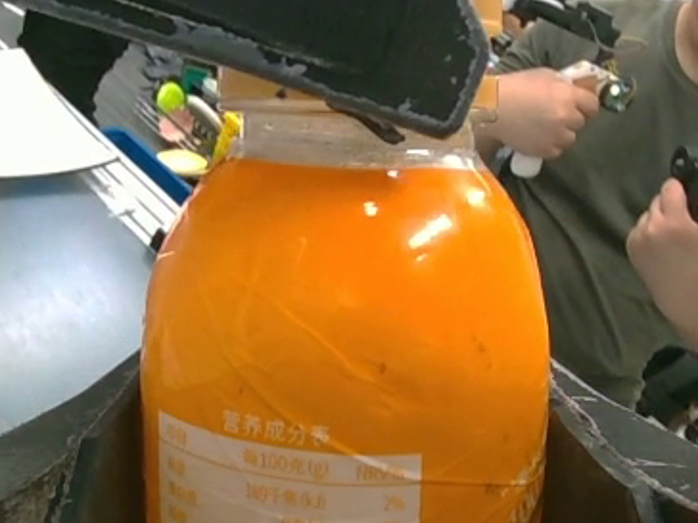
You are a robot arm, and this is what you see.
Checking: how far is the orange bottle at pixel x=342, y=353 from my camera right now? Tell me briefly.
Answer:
Measured from the camera, the orange bottle at pixel x=342, y=353 is 4 inches away.
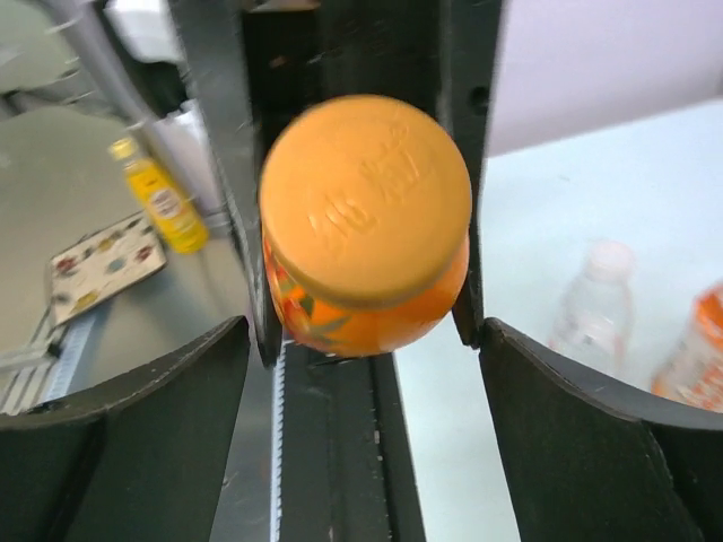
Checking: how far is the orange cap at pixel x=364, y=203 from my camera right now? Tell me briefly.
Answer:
Measured from the camera, the orange cap at pixel x=364, y=203 is 3 inches away.
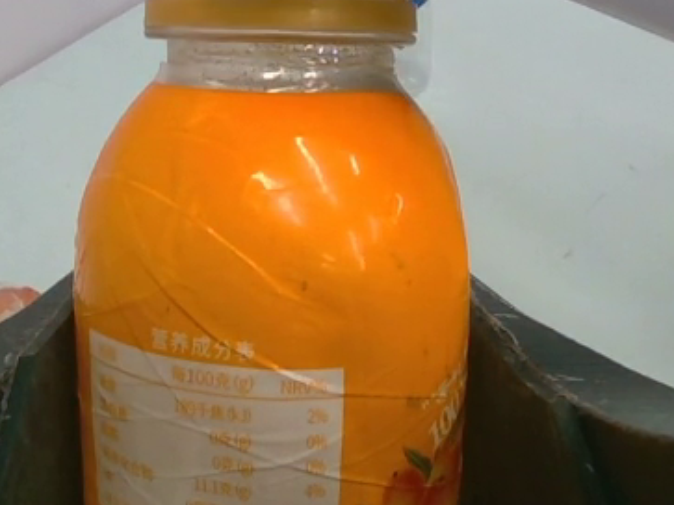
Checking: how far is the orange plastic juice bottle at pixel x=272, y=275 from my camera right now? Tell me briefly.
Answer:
Measured from the camera, the orange plastic juice bottle at pixel x=272, y=275 is 3 inches away.
